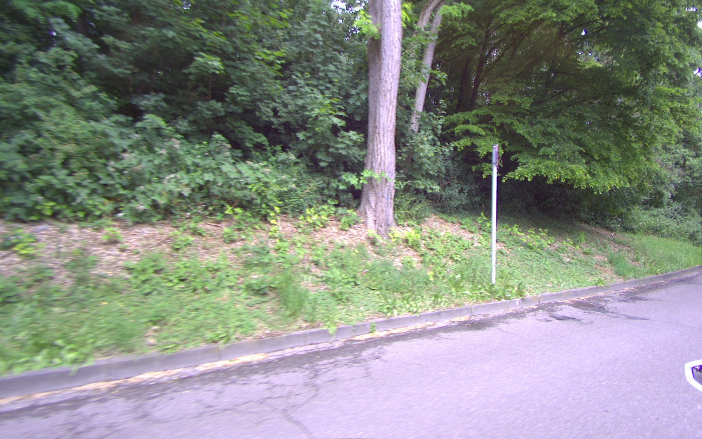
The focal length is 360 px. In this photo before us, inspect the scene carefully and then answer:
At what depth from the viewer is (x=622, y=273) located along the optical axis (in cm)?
991

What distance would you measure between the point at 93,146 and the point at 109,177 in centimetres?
59

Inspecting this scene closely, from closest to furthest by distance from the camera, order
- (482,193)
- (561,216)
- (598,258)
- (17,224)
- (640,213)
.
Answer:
1. (17,224)
2. (598,258)
3. (482,193)
4. (561,216)
5. (640,213)

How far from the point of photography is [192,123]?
714cm

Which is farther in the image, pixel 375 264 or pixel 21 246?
pixel 375 264

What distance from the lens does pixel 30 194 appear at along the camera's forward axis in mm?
5203

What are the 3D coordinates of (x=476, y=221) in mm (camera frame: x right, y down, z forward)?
(3831, -22, 11184)

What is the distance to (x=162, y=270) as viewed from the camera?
4.98 meters

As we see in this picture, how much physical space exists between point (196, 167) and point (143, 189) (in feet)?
3.67

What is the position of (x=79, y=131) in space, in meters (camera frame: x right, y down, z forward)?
(-4.29, -1.36, 5.64)

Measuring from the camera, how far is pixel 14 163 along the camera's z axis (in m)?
5.11

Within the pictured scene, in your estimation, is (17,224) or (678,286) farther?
(678,286)

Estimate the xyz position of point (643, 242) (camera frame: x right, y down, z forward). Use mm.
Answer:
(12137, 816, 15094)

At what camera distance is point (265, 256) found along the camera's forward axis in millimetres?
5742

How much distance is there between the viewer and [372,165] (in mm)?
7490

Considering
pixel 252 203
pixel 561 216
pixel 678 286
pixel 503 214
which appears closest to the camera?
pixel 252 203

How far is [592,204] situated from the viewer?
618 inches

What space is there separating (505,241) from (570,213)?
9.70 m

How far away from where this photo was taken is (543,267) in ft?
28.5

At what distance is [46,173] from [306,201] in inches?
166

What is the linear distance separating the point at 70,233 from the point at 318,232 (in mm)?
3902

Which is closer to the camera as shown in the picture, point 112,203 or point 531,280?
point 112,203

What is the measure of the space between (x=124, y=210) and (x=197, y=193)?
3.96ft
